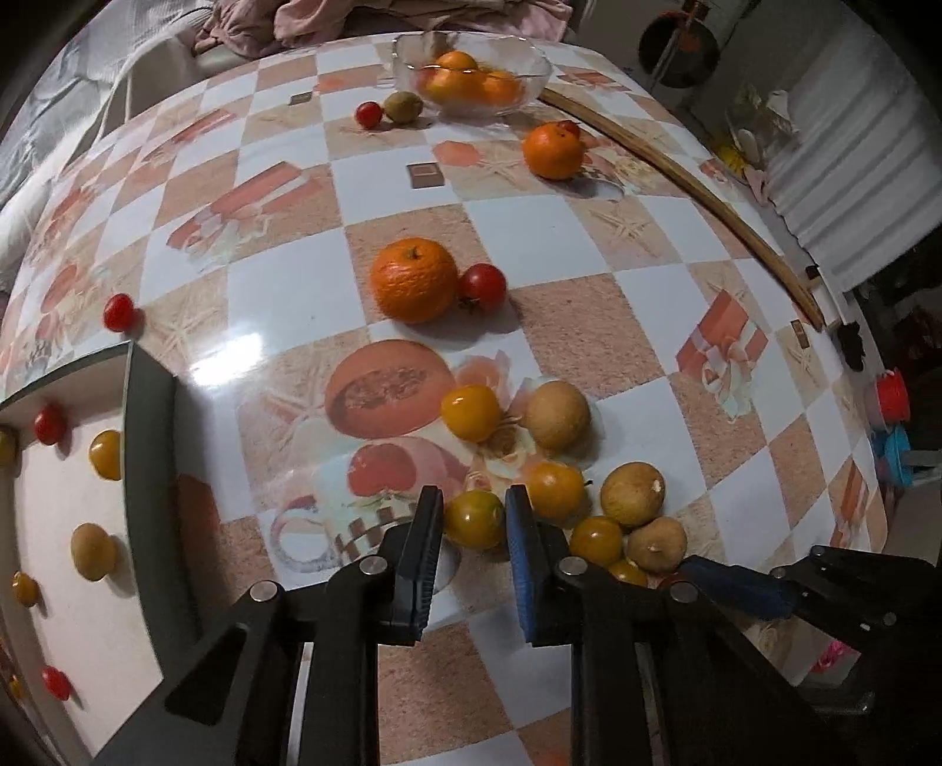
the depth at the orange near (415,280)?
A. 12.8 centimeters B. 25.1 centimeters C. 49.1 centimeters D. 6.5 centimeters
A
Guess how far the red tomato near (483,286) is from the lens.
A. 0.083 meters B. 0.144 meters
B
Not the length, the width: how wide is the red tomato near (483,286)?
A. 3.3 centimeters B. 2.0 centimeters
B
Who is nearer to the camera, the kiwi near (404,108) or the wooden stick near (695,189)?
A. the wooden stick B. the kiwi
B
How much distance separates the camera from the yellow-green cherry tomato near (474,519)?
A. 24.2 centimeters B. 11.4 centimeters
B
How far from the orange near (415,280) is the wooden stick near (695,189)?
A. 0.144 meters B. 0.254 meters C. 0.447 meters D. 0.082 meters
B
